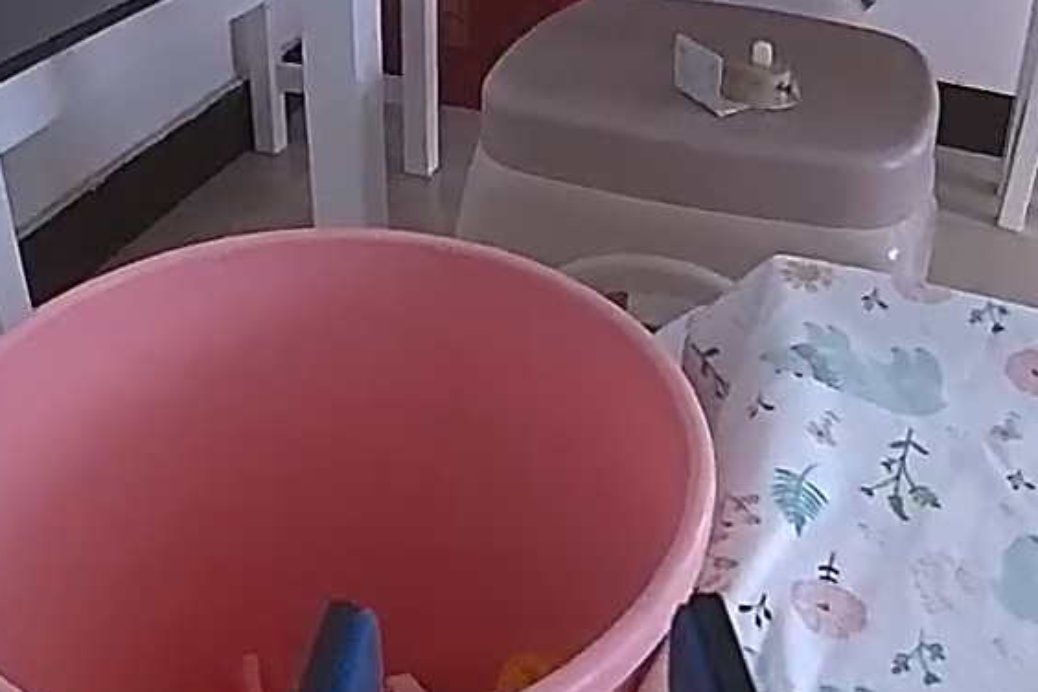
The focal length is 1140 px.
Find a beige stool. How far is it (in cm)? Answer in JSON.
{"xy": [593, 149], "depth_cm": 62.7}
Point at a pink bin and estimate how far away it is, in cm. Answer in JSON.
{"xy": [256, 431], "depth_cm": 39.1}
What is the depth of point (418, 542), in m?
0.408
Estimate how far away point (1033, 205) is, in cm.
160.5
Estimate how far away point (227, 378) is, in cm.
38.3
